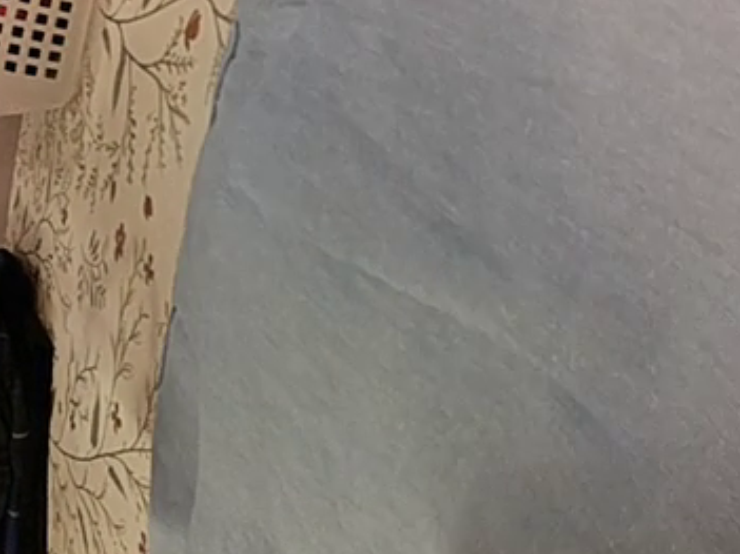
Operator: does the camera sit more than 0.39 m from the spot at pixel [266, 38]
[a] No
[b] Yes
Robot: [a]
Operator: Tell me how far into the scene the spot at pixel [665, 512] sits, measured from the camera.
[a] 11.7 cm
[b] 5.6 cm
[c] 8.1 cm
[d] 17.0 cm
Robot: [c]
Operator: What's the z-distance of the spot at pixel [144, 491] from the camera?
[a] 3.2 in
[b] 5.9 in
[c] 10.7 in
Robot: [c]
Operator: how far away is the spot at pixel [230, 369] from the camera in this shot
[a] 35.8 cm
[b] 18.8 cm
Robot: [b]
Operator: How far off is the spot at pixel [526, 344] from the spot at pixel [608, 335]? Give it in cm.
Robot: 1.5 cm
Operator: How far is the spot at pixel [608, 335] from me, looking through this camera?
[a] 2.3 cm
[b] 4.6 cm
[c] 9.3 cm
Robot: [c]
